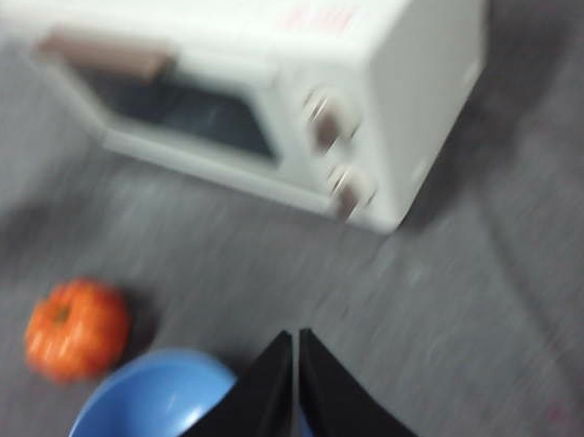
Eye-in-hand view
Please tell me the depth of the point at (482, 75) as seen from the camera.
Roughly 0.496 m
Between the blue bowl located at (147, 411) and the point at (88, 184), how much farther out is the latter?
Roughly 0.189 m
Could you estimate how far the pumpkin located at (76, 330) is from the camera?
Roughly 0.384 m
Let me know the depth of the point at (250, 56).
Roughly 0.299 m
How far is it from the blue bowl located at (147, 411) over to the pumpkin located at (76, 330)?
Roughly 0.086 m
